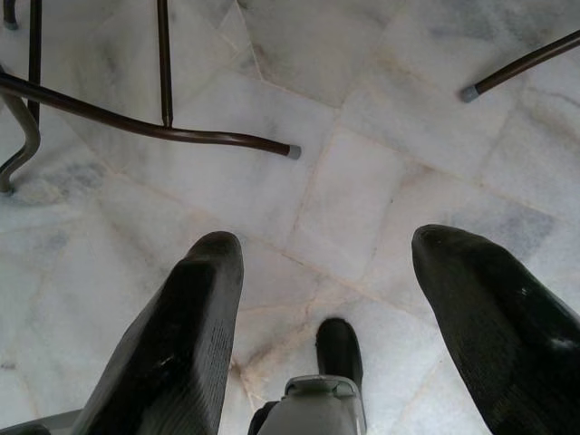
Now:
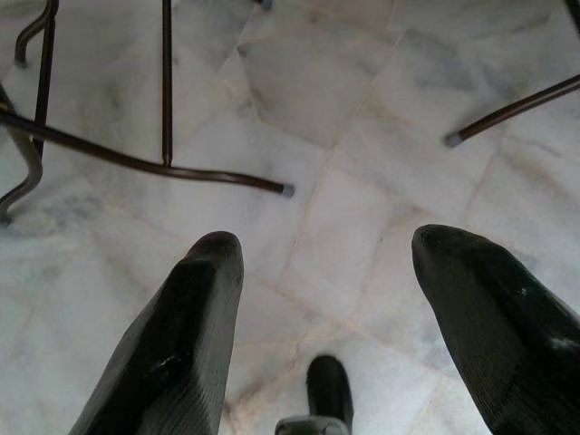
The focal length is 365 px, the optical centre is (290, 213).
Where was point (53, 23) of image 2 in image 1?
out of view
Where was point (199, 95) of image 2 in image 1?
[199, 53]
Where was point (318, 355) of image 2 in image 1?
[327, 318]
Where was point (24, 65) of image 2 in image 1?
[15, 27]
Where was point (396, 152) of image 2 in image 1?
[408, 109]
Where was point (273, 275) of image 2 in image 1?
[280, 239]
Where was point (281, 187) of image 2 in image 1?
[287, 148]
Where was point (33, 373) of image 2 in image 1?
[49, 338]
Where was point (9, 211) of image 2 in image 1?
[11, 180]
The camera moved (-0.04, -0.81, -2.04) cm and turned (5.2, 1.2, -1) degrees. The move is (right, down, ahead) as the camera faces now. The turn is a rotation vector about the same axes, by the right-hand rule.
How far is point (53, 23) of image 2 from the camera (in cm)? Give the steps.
Same point in image 1: out of view, so can't triangulate
Depth ≈ 76.7 cm
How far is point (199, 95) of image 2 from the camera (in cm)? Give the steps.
Same point in image 1: (199, 53)
Lens distortion: small
With the camera's turn undone = (199, 53) rotated by (-5.2, -1.2, 1) degrees = (197, 89)
Parallax in y = 89 − 95 = -6 px, too small to triangulate
Depth ≈ 82.6 cm
